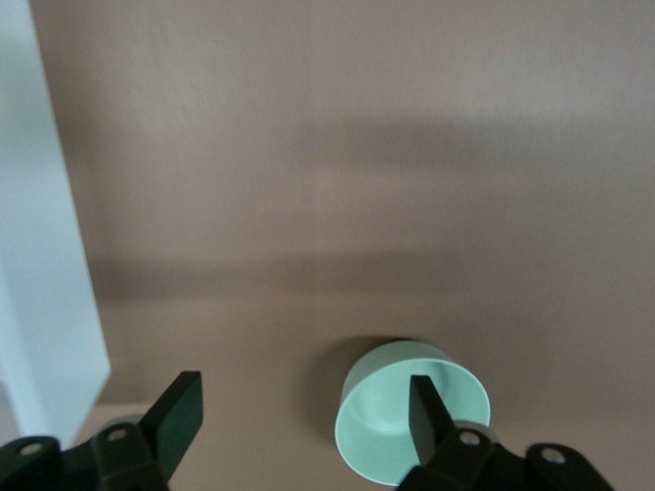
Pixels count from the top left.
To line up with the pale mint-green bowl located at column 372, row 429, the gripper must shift right.
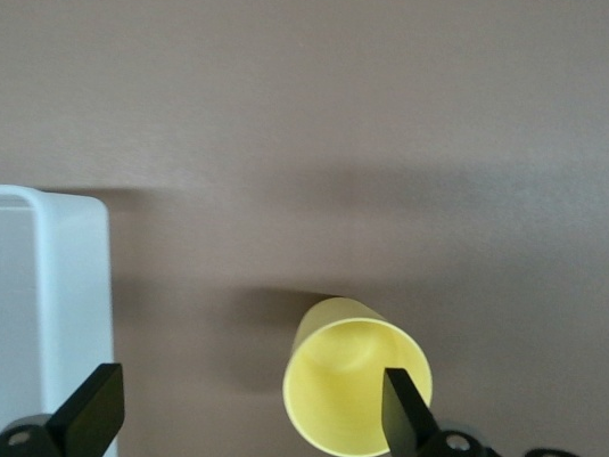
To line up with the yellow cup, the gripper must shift right.
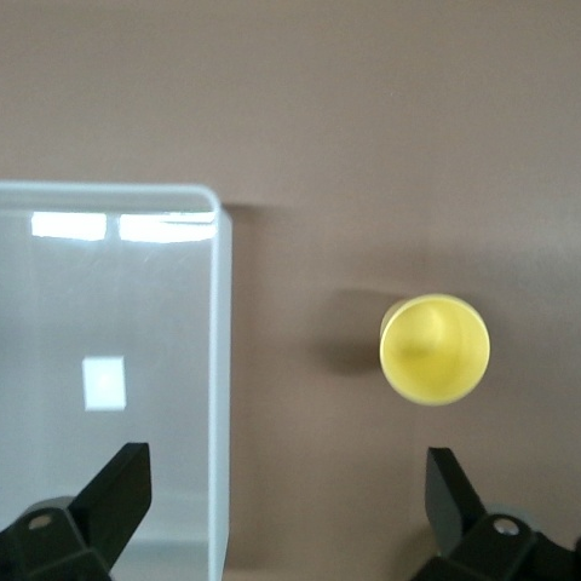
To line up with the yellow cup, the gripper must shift right.
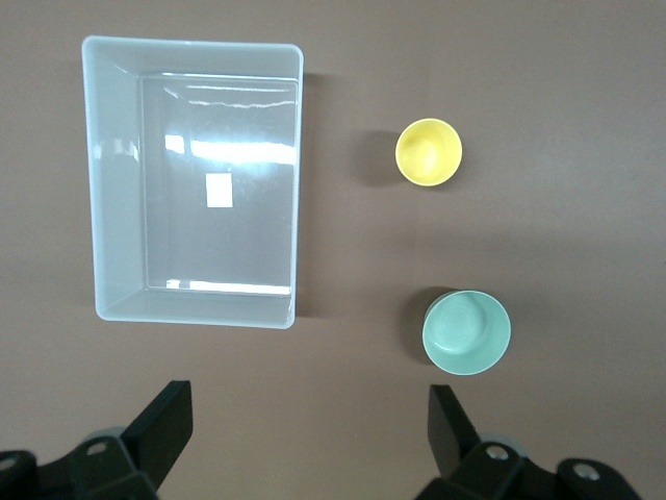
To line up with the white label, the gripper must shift left.
